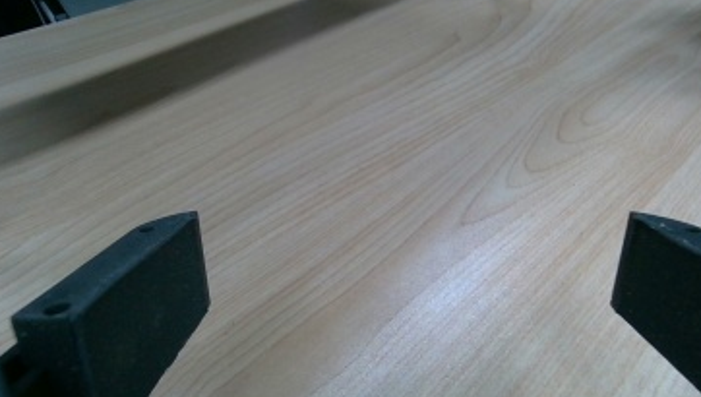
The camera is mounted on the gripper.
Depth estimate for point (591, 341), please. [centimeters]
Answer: It's 17 centimeters away.
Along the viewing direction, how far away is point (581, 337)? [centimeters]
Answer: It's about 17 centimeters away.
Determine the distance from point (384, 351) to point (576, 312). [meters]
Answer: ~0.09 meters
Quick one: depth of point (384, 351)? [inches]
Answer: Looks like 7 inches.
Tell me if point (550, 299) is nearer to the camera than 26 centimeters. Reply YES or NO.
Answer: YES
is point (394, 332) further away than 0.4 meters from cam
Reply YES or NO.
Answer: NO
